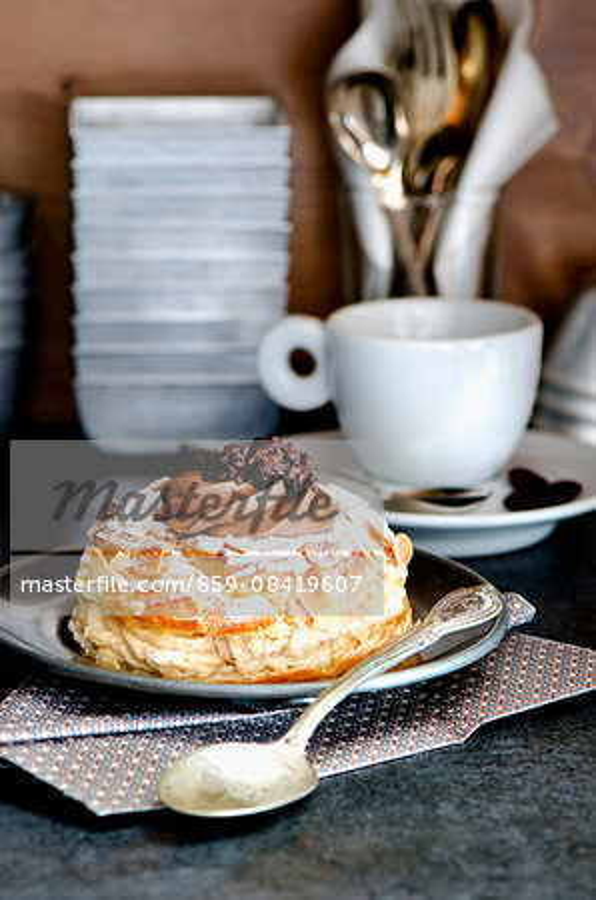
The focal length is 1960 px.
**Quick question, how long is the white coffee cup?
(A) 4 in (B) 6 in**
A

**Do you know how wide the white coffee cup is?
(A) 1 in (B) 6 in (C) 12 in (D) 3 in**
D

**what is distance between the spoon bowl at (237,781) and the spoon handle at (401,651)
(A) 2 in (B) 3 in (C) 1 in**
B

**How wide is the paris brest pastry, for grasping purposes?
(A) 7 in (B) 1 in (C) 2 in (D) 4 in**
D

**What's the spatial distance between the paris brest pastry at (243,577) and the white coffee cup at (417,383)?
(A) 4 in (B) 7 in**
B

